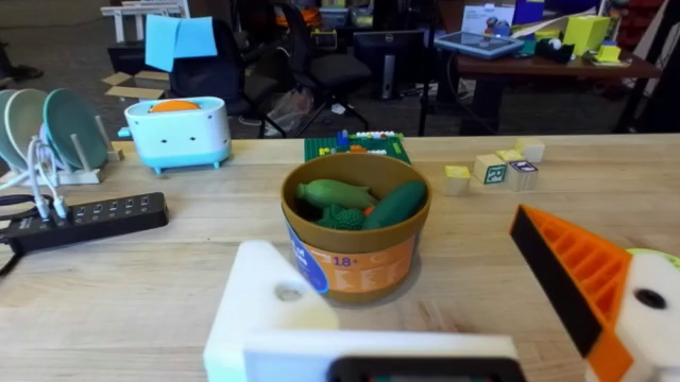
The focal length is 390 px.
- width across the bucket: 11.9 cm.
